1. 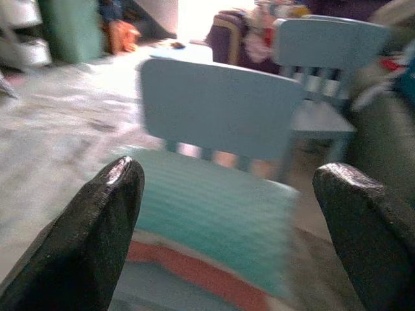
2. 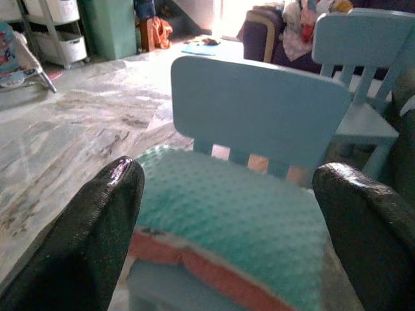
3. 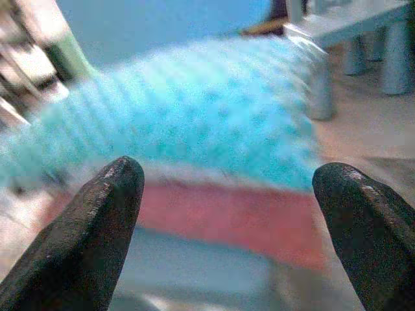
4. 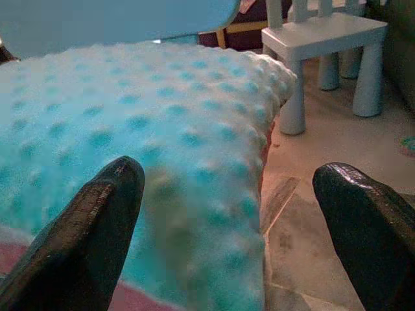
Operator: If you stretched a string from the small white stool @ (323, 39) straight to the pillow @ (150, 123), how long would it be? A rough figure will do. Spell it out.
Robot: Eighty-three centimetres
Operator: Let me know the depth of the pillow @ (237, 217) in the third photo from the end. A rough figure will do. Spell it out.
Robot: Forty-six centimetres
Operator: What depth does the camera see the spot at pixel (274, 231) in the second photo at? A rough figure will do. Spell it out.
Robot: Forty-four centimetres
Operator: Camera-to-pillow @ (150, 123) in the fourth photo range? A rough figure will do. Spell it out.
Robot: Fourteen centimetres
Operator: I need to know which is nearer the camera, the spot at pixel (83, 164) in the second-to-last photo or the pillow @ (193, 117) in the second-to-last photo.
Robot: The pillow @ (193, 117) in the second-to-last photo
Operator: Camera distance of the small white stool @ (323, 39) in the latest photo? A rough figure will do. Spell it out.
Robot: Eighty centimetres
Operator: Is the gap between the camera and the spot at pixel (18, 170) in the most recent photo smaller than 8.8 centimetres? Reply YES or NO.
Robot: NO
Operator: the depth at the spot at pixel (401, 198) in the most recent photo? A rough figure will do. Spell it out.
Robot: Seven centimetres
